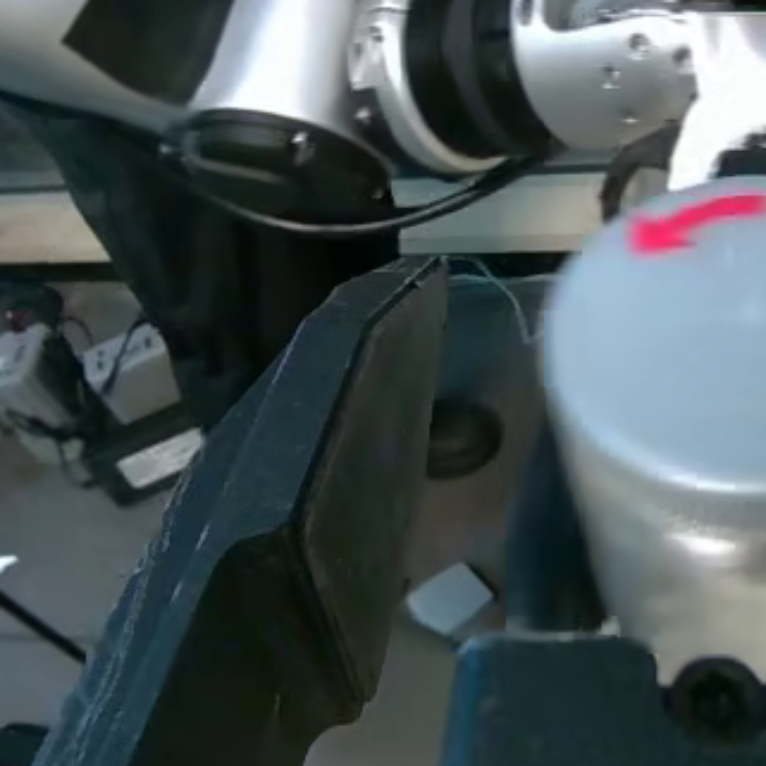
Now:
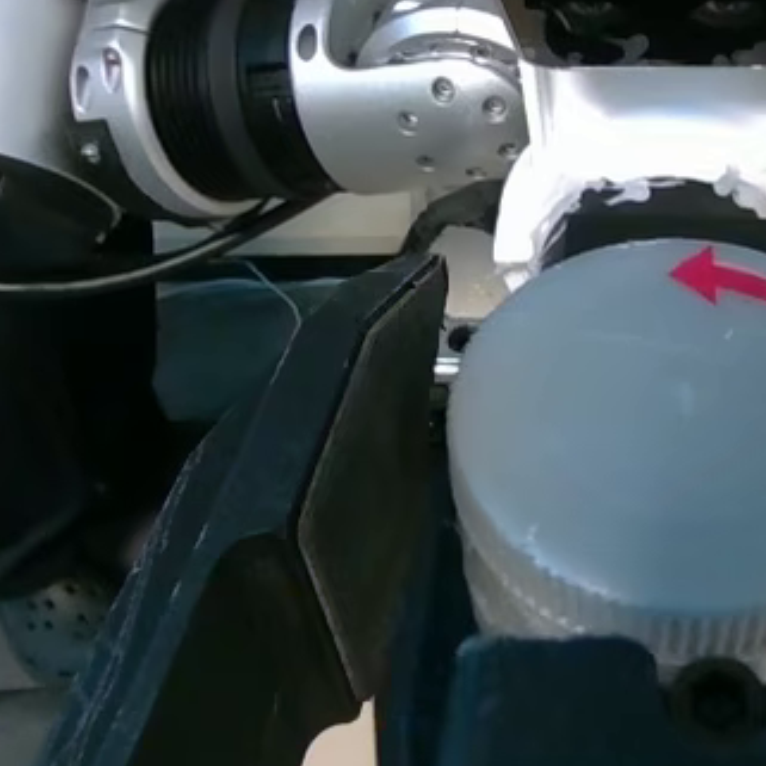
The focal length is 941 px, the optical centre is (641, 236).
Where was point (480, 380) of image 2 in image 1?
moved
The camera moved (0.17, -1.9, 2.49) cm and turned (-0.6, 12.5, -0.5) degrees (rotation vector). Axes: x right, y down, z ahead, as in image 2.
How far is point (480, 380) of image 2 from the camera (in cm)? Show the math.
Same point in image 1: it moved, so can't triangulate
Estimated depth ≈ 10.3 cm
